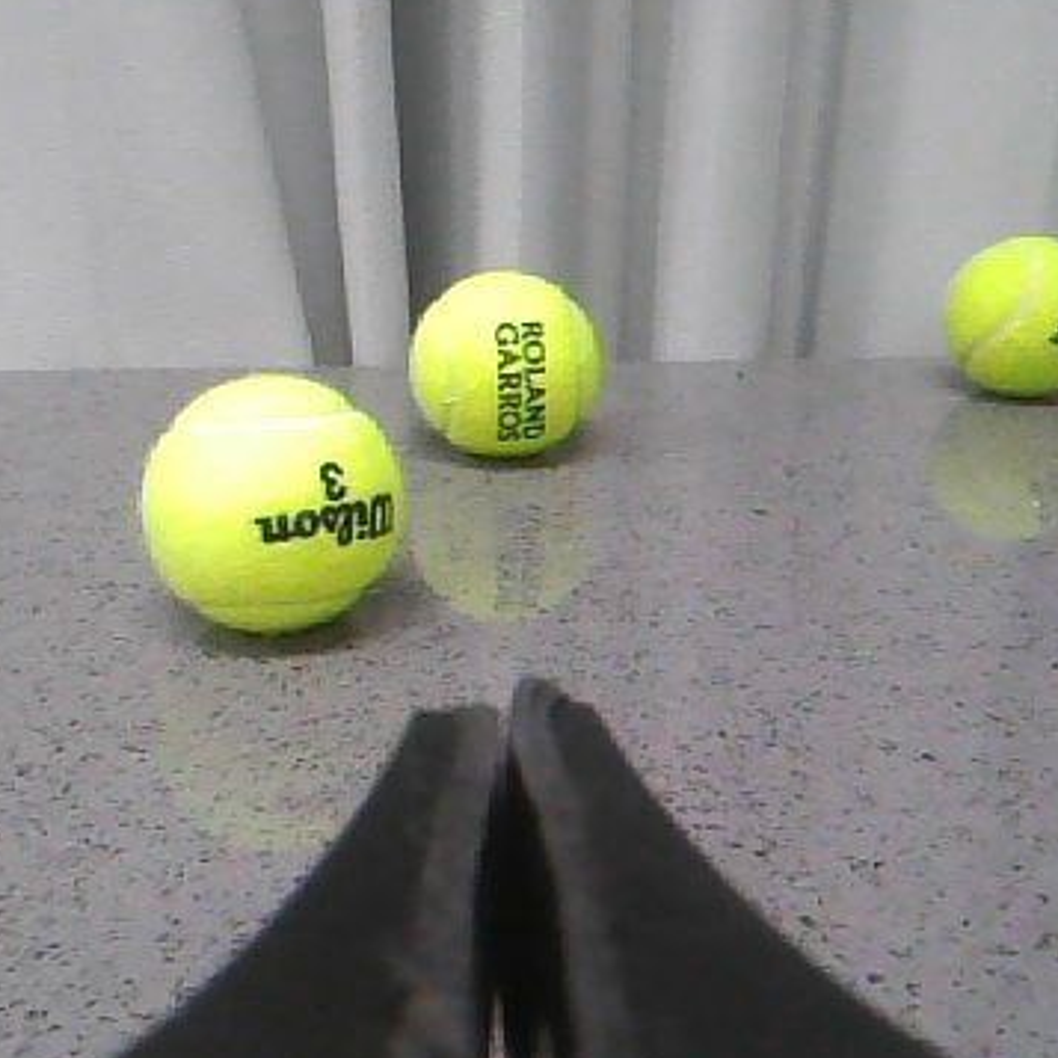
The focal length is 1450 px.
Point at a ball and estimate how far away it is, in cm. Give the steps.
Location: (271, 484)
Endpoints: (172, 422), (369, 584)
Apparent size = √((369 − 172)² + (584 − 422)²) = 255 px
Physical size ≈ 6.5 cm
Depth = focal length × physical size / apparent size = 1450 × 6.5 / 255 = 37.0 cm
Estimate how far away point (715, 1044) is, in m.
0.069
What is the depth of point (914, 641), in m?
0.384
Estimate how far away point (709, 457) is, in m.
0.533
